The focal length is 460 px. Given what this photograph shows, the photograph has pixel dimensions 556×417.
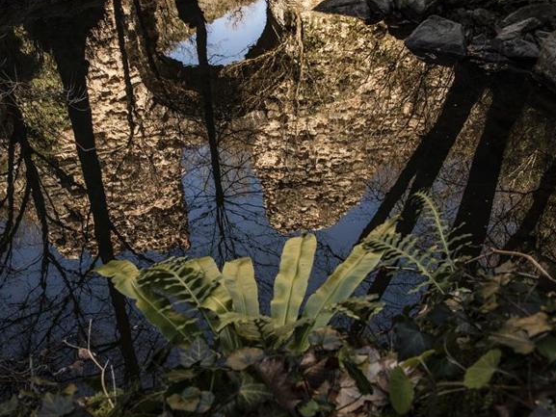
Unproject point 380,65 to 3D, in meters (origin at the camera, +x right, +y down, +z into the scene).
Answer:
(1.59, -2.24, 7.36)

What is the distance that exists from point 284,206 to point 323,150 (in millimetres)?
1108

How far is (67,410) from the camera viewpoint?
4.73 feet

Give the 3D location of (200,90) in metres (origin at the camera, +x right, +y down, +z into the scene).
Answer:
(-1.23, -1.88, 7.24)

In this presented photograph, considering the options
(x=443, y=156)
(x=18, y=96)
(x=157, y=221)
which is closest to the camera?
(x=157, y=221)

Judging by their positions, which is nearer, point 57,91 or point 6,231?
point 6,231

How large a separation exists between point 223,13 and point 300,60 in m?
5.95

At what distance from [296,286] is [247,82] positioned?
550 centimetres

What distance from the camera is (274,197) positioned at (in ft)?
15.5

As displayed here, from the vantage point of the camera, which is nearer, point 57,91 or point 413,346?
point 413,346

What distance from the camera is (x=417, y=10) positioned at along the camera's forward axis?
354 inches

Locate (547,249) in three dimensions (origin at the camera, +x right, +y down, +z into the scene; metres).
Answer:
(2.08, 0.32, 3.72)

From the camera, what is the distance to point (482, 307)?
1401 mm

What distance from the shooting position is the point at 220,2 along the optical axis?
13132 millimetres

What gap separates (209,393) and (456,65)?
23.5 feet

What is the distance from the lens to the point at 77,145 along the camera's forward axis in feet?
17.4

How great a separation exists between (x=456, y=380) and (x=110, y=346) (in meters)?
2.33

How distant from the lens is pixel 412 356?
1433 mm

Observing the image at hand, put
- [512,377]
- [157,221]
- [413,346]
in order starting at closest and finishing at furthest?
[512,377] → [413,346] → [157,221]

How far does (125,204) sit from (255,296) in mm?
2608

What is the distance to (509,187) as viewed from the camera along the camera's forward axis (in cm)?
454

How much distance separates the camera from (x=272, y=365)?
56.6 inches
